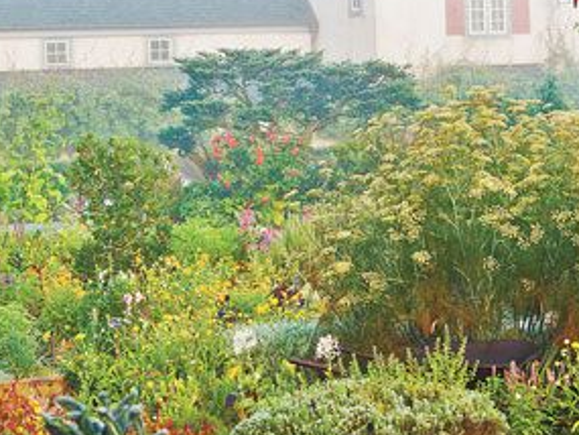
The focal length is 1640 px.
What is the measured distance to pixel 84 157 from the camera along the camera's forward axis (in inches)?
421

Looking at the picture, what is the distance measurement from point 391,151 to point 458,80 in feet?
62.6

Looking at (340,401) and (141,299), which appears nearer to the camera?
(340,401)

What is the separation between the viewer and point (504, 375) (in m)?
7.43

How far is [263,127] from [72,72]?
39.1 ft

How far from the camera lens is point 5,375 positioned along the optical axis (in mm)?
9125

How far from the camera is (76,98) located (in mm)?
27374

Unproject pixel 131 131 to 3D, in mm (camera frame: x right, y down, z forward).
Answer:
(-2654, -1448, 27477)

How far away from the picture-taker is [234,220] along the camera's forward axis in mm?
15736

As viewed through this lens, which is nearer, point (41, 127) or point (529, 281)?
point (529, 281)

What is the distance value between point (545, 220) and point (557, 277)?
281 millimetres

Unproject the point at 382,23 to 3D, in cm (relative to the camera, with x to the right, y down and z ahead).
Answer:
(176, -364, 3066)

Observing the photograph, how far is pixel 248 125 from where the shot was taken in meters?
19.3

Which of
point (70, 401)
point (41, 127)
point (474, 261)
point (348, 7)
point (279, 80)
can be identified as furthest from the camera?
point (348, 7)

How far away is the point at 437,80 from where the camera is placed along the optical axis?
27.6 meters

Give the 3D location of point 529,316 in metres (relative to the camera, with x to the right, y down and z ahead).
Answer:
(1.16, 0.48, 7.97)

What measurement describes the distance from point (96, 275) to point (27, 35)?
20854mm

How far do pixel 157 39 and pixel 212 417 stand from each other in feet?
81.1

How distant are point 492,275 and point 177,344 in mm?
1595

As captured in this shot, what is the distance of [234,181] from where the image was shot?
16.6 meters

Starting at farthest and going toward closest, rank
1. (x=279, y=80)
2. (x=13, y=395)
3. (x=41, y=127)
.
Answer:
(x=279, y=80)
(x=41, y=127)
(x=13, y=395)

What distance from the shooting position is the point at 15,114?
2567 cm

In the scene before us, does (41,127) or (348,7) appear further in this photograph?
(348,7)
